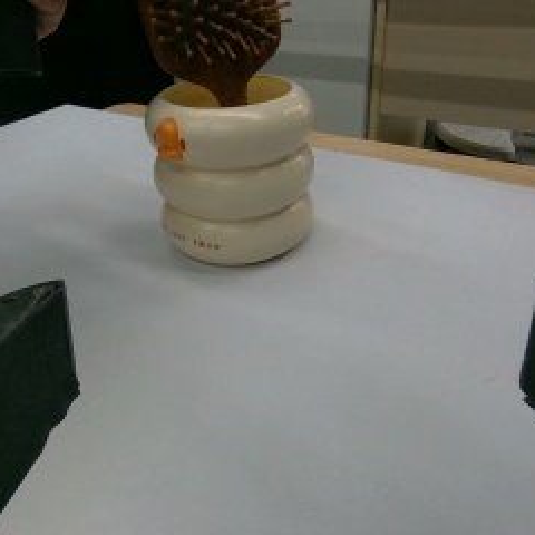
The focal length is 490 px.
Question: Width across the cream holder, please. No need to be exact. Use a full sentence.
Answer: A gripper closing on the cream holder needs an opening of about 0.10 metres.

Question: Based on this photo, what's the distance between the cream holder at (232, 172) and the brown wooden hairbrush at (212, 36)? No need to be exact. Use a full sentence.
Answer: The real-world distance between the cream holder at (232, 172) and the brown wooden hairbrush at (212, 36) is approximately 0.08 metres.

